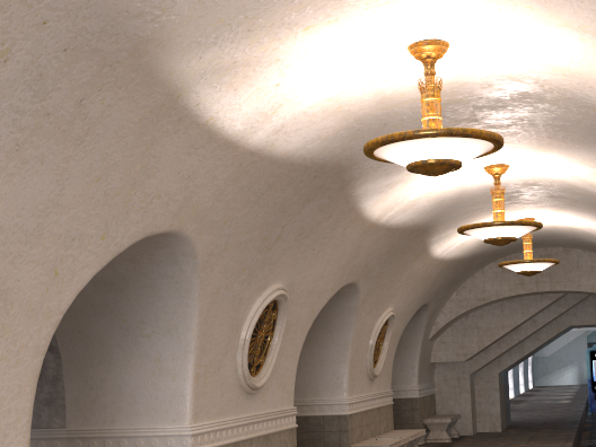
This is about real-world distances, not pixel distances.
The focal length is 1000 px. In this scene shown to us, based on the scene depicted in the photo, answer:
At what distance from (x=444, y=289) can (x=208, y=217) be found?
12.2 metres

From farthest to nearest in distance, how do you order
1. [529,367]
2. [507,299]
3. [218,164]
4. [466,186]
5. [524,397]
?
1. [529,367]
2. [524,397]
3. [507,299]
4. [466,186]
5. [218,164]

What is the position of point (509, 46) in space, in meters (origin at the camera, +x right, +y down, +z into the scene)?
(1.53, -1.27, 7.21)

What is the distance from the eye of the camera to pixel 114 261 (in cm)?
897

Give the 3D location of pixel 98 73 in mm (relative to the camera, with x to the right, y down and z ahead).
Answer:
(-1132, -849, 5847)

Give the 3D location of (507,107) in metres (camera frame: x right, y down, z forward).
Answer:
(1.90, -1.05, 9.06)

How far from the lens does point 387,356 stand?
58.2 ft

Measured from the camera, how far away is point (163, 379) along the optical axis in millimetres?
9520

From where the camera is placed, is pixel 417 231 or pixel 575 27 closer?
pixel 575 27

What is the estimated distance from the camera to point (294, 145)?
8599 millimetres

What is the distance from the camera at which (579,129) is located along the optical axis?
369 inches

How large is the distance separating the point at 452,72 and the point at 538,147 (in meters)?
3.01

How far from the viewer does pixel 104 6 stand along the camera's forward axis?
533cm

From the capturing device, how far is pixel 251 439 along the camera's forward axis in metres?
10.9

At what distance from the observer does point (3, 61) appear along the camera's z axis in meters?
5.19

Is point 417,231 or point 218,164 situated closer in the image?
point 218,164

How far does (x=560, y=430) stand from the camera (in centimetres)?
2258

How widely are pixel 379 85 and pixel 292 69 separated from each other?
1.12 meters

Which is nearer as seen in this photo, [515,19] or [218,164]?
[515,19]

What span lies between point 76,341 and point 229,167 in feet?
9.00

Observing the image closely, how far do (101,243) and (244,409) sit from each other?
4158 mm

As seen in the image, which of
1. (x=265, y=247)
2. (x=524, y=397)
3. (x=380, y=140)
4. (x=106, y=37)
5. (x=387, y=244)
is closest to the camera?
(x=106, y=37)

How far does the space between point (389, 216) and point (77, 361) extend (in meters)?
4.61
